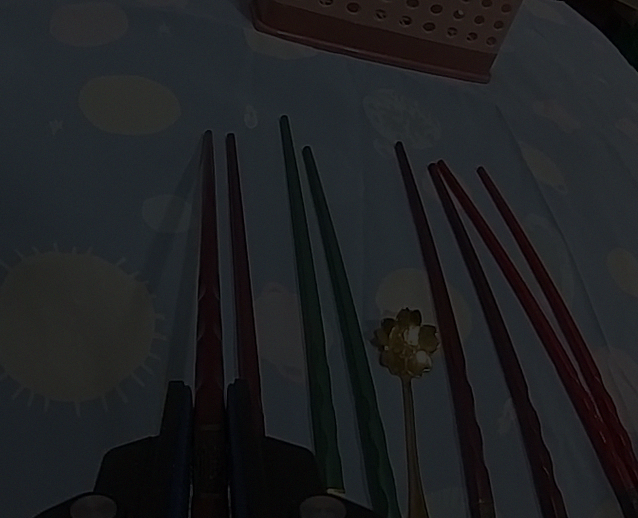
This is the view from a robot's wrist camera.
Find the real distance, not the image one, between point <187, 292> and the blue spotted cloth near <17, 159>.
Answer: 10.6 cm
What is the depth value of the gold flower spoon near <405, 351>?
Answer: 22.9 cm
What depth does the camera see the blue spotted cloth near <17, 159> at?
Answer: 24.0 cm
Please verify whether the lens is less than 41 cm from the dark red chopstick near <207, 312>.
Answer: Yes
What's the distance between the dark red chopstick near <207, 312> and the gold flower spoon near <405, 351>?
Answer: 7.9 cm
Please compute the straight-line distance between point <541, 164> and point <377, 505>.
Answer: 25.9 cm
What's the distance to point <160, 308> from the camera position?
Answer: 21.5 cm
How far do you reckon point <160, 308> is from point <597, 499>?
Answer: 20.2 cm
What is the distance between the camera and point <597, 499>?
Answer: 21.7 cm
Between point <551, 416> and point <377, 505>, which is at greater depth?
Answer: Point <551, 416>
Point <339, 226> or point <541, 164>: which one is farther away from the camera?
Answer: Point <541, 164>
